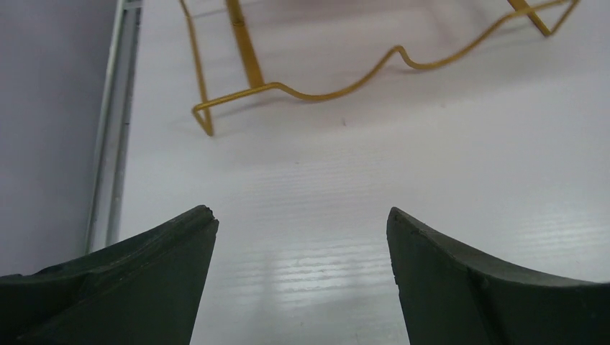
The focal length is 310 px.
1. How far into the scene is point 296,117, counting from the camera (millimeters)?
282mm
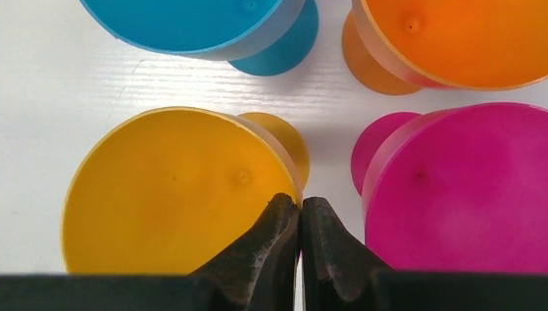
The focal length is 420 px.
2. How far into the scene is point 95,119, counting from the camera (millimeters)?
316mm
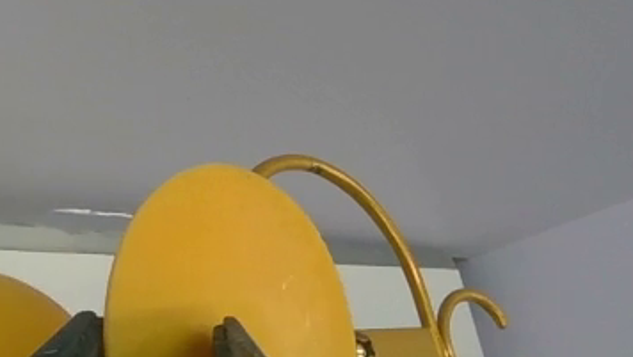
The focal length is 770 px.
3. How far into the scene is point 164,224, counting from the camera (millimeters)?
143mm
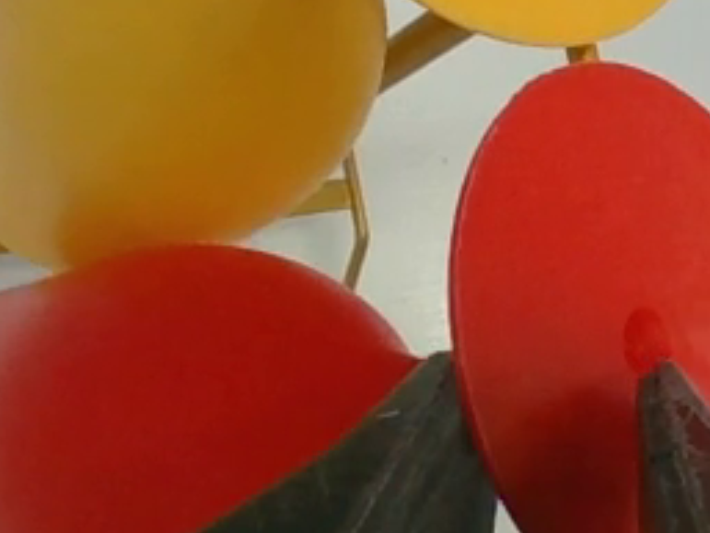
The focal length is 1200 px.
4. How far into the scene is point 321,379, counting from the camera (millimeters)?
213mm
